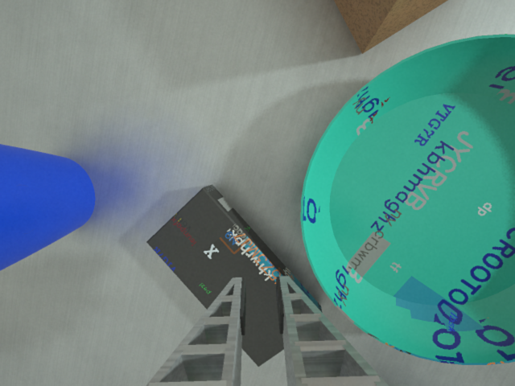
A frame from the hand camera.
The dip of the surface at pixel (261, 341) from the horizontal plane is 0°.
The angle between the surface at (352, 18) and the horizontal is 90°.
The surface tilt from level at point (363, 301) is 52°.
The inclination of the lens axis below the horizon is 78°.
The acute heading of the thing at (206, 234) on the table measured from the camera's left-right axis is 48°.
